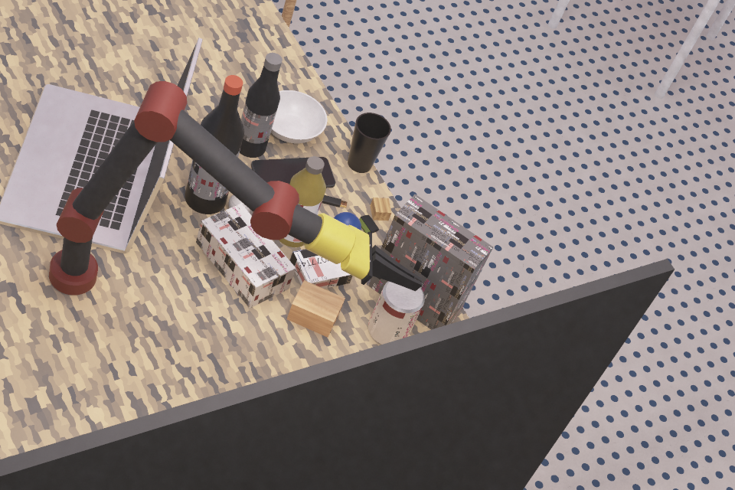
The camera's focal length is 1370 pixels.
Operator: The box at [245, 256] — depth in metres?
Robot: 2.34
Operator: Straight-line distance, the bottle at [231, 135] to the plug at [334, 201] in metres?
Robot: 0.30
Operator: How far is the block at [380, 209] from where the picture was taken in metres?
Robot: 2.54
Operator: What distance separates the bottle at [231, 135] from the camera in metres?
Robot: 2.31
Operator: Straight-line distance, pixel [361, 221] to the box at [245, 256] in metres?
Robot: 0.28
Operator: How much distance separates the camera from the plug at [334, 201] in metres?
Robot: 2.54
